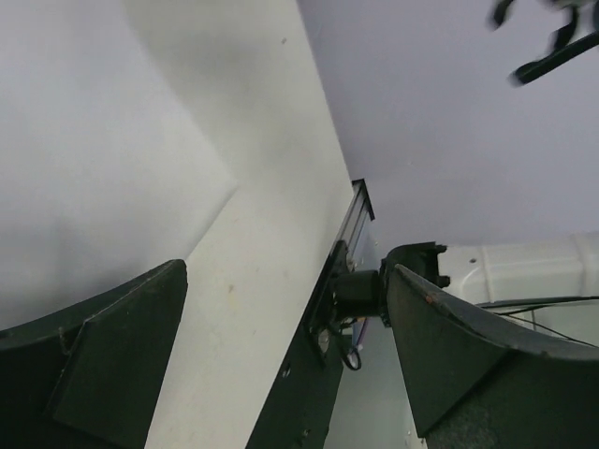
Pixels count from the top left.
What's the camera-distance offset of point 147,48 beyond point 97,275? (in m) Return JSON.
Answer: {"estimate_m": 0.059}
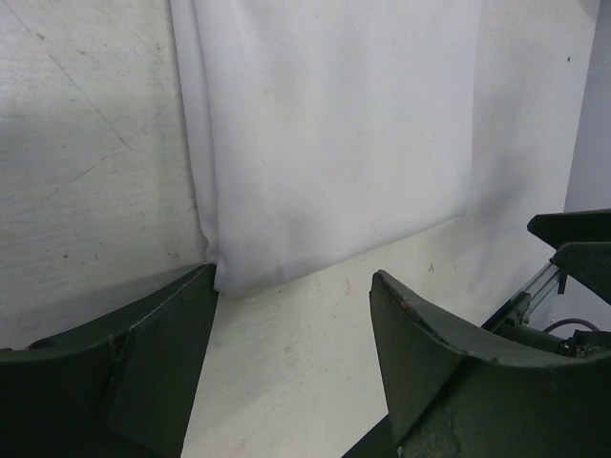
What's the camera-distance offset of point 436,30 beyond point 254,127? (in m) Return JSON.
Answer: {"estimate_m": 0.076}
